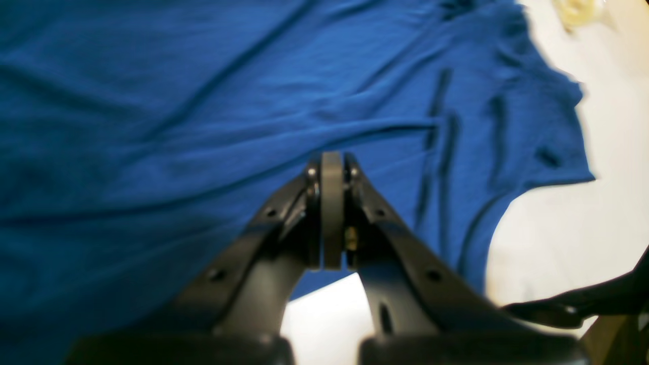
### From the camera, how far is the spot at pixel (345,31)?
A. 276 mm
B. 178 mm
A

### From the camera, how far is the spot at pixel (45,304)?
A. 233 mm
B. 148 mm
B

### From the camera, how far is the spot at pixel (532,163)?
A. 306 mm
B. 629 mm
A

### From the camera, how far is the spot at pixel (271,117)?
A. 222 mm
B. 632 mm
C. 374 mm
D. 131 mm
A

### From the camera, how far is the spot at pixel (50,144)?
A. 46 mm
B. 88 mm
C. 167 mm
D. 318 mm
C

